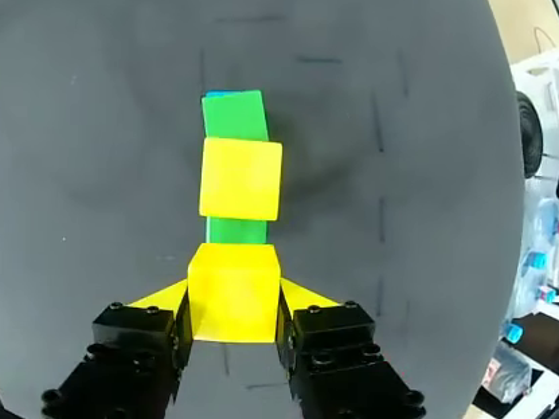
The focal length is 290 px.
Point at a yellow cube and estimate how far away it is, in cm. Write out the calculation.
Location: (239, 188)
Edge pixels: (202, 176), (280, 182)
Size in the image = √((280 - 202)² + (182 - 176)²) = 78 px
Actual size ≈ 3.0 cm
Depth = focal length × actual size / size in the image = 290 × 3.0 / 78 = 11.2 cm
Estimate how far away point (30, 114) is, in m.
0.19
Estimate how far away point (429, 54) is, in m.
0.20
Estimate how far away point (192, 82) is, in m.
0.19
